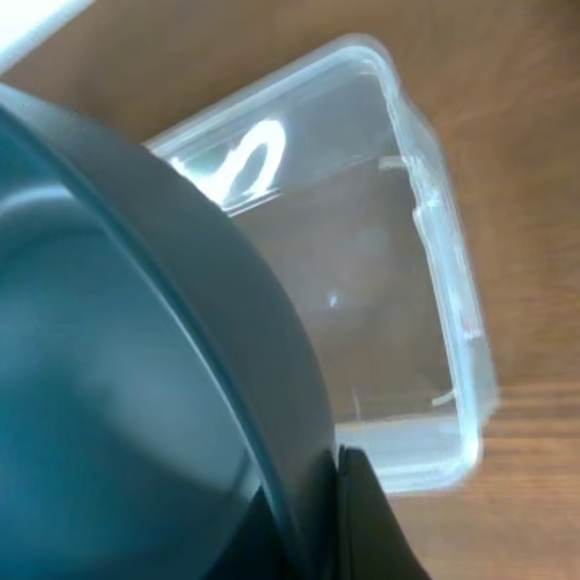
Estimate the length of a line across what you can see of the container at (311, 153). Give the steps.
Actual span ≈ 19.4 cm
Edge pixels: (257, 83), (475, 463)
Span in pixels = sqrt((475 - 257)^2 + (463 - 83)^2) = 438 px
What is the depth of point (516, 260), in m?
0.278
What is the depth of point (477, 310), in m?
0.288
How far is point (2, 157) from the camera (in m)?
0.130
